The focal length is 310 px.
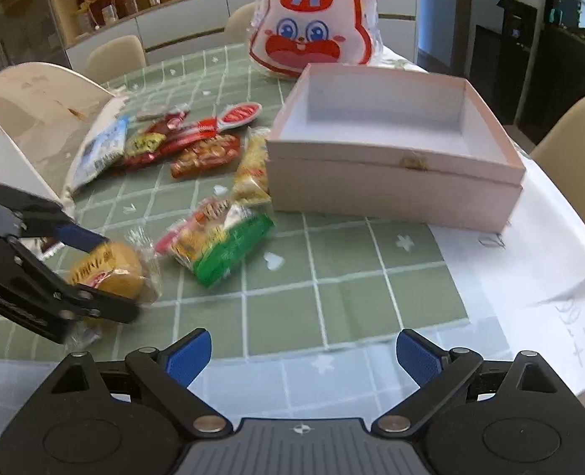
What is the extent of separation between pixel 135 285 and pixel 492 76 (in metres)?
2.387

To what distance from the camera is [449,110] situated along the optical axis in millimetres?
331

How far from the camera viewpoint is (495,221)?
21.6cm

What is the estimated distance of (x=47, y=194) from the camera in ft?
1.015

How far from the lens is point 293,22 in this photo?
0.397 m

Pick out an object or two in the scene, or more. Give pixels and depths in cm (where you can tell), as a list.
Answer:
- white-and-red bunny bag [313, 25]: 39.1 cm
- box [390, 143]
- white carton [6, 159]

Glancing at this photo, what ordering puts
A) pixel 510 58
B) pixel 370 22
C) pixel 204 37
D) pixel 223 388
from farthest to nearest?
pixel 510 58 → pixel 204 37 → pixel 370 22 → pixel 223 388

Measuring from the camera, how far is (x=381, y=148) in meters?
0.203

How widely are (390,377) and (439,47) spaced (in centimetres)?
351.9

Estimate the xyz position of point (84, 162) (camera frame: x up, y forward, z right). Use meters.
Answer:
(0.107, 0.351, -0.285)

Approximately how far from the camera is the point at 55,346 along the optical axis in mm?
193

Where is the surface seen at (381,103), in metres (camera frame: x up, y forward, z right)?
(0.168, 0.351, 0.108)

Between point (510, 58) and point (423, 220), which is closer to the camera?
point (423, 220)

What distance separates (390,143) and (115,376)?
332 mm

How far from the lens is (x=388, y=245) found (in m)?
0.229

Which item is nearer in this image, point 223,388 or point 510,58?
point 223,388

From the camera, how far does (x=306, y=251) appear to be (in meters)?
0.233

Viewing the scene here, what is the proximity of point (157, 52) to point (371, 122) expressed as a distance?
129.8cm
